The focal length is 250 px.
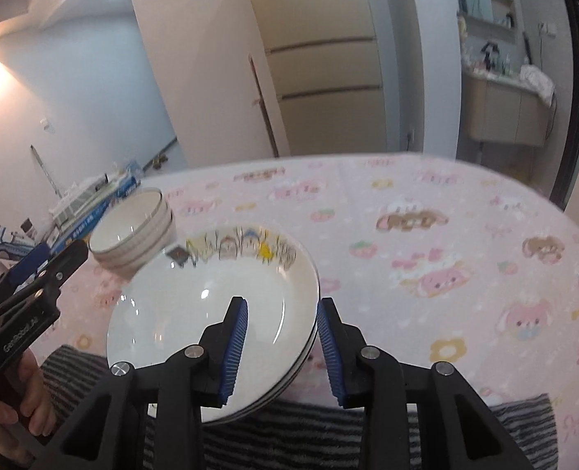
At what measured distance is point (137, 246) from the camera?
0.771 ft

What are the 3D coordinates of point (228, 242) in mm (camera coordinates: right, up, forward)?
(-66, -8, 269)

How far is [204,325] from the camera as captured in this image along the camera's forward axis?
0.740 feet

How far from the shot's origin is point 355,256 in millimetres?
270

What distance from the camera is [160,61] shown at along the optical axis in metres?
1.323

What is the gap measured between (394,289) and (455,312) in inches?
2.64

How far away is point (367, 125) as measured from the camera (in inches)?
44.95

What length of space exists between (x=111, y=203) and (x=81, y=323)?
0.351 metres

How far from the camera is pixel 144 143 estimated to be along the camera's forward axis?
2.797 m

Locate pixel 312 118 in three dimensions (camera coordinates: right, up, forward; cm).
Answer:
(11.7, 57.8, 115.3)

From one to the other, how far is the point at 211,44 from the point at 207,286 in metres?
1.702

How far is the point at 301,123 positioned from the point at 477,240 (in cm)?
109.9

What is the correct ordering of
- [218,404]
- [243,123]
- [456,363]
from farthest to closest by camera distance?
[243,123], [456,363], [218,404]

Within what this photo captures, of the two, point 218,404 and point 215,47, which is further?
point 215,47

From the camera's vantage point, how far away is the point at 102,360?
18.9 centimetres

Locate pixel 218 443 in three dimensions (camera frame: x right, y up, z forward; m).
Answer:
(-0.051, -0.152, 0.132)

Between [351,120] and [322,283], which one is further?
[351,120]

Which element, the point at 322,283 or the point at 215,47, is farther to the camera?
the point at 215,47

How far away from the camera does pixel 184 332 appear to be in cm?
22.3

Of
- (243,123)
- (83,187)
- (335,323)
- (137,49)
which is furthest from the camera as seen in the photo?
(137,49)

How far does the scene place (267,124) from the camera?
1.426 meters

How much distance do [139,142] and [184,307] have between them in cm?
333.7

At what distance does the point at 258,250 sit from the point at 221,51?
1652mm
